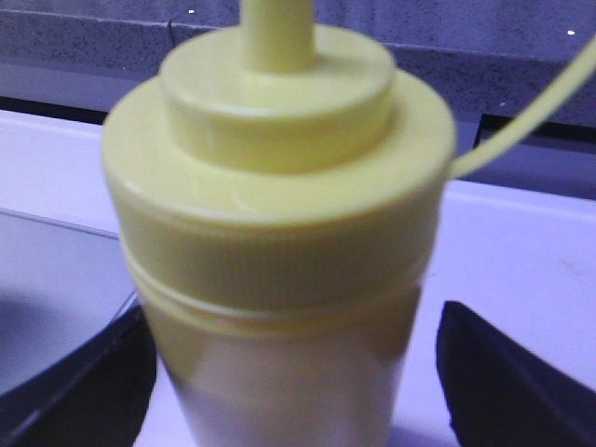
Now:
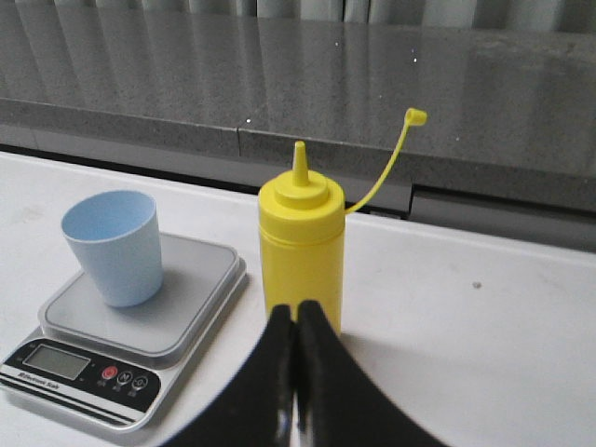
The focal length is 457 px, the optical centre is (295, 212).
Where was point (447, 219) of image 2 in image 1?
[539, 179]
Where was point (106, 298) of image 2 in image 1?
out of view
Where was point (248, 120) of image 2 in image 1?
[190, 11]
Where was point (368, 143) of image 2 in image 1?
[408, 41]
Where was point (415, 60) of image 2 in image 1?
out of view
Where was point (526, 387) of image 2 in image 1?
out of view
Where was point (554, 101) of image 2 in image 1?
out of view
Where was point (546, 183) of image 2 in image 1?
out of view
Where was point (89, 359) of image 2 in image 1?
out of view
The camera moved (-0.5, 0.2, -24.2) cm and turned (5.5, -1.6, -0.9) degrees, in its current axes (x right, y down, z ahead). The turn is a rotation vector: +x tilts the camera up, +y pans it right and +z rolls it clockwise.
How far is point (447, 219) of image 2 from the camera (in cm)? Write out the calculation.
Same point in image 1: (539, 179)
Lens distortion: small
Corrected for the turn = (539, 179) rotated by (-5.5, 1.6, 0.9) degrees = (555, 227)
Parallax in x = 555 − 447 = 108 px
Pixels from centre = 555 − 295 = 260 px
Depth = (focal length × move right − pixels from centre × move ahead) ÷ parallax = (457 × (-0.5) − 260 × (-24.2)) ÷ 108 = (-228.5 − (-6292)) ÷ 108 = 6063.5 ÷ 108 = 56.1 cm
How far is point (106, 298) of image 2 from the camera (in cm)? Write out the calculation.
Same point in image 1: out of view, so can't triangulate
Depth by eye ≈ 40.7 cm
